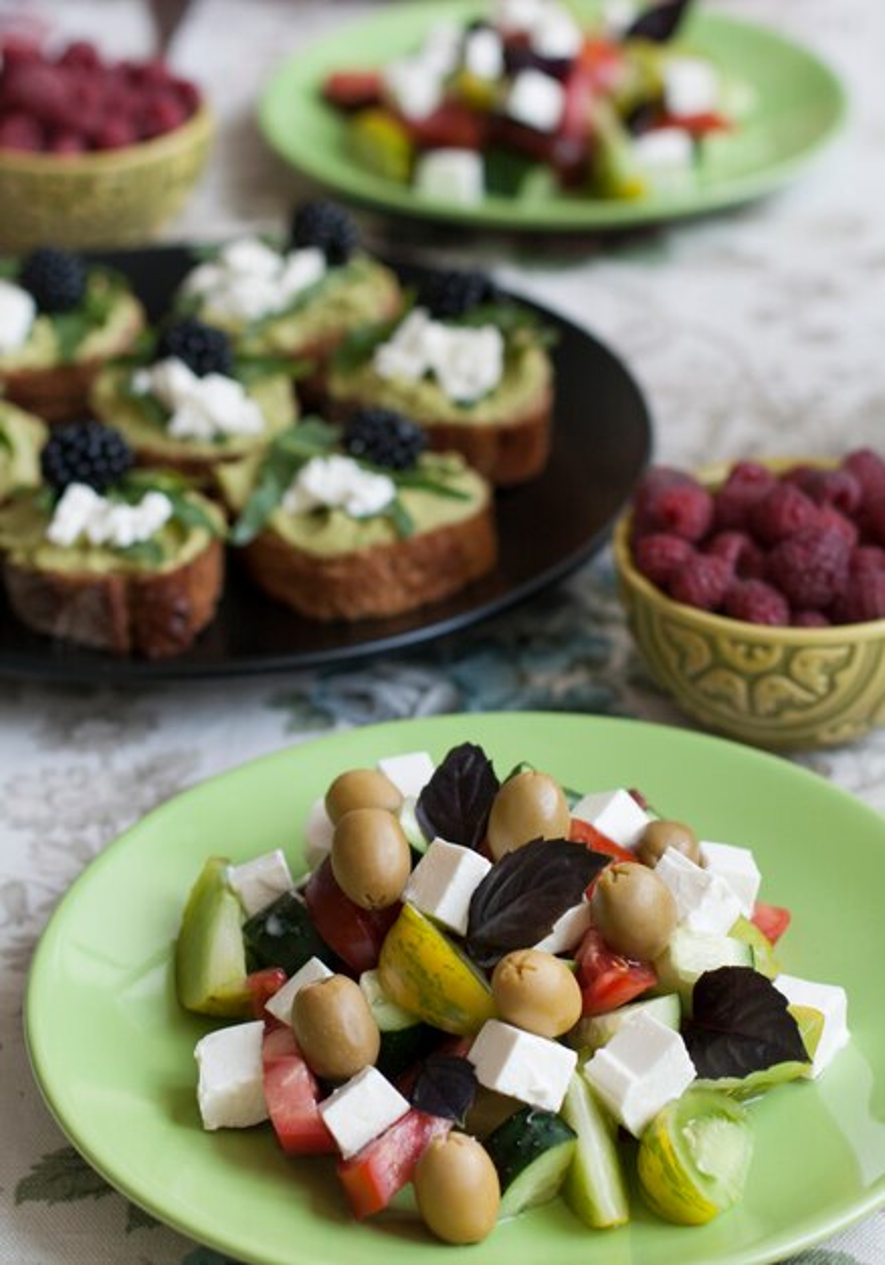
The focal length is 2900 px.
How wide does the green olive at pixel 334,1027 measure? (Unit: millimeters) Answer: 17
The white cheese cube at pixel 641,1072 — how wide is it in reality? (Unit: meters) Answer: 0.020
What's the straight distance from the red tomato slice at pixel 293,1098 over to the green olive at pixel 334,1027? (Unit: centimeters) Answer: 1.9
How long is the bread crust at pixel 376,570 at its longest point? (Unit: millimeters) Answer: 72
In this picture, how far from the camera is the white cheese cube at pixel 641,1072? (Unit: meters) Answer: 0.619
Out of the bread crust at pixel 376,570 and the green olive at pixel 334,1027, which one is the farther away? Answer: bread crust
